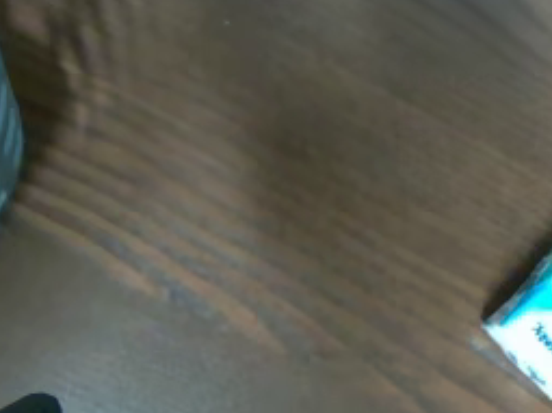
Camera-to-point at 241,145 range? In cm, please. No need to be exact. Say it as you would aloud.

Thirty-five centimetres

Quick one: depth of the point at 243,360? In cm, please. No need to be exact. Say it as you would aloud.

Thirty-three centimetres

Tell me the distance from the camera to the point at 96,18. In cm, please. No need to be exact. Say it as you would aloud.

Thirty-six centimetres

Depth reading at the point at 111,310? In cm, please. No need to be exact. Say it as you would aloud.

Thirty-three centimetres

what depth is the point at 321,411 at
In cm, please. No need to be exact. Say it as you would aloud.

Thirty-three centimetres

